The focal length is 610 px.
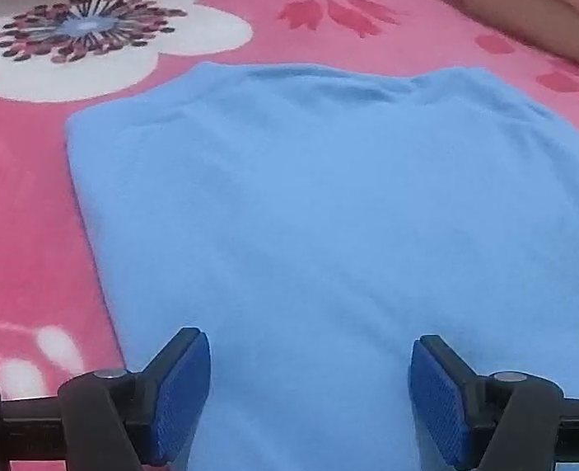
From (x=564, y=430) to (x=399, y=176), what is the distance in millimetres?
158

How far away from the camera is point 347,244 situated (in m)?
0.201

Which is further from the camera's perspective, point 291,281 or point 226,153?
point 226,153

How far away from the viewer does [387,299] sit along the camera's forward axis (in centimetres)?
17.9

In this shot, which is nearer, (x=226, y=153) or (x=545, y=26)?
(x=226, y=153)

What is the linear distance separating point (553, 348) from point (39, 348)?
0.480ft

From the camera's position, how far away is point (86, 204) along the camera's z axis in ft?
0.687

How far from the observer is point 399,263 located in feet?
0.640

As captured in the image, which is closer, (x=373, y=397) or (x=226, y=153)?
(x=373, y=397)

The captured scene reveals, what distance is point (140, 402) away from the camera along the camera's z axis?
103 millimetres

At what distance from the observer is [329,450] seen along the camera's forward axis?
0.136 metres

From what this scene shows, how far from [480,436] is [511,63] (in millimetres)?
405

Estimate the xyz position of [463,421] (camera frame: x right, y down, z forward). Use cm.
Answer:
(3.0, 3.3, 10.2)

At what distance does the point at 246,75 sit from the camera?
0.895ft

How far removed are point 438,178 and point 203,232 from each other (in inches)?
3.86

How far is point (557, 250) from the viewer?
209 millimetres

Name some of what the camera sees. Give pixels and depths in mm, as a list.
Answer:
- light blue folded cotton shirt [375, 230]: 208 mm

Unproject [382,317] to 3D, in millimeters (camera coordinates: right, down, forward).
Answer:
(26, 23, 174)
